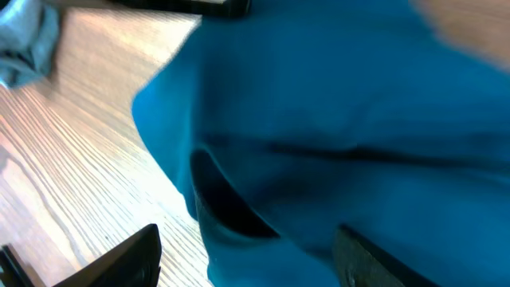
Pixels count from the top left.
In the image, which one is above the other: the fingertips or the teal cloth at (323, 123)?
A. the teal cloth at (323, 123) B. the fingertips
A

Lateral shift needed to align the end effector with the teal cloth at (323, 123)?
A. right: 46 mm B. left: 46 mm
A

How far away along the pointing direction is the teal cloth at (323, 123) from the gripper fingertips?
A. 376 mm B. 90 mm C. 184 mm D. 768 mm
B

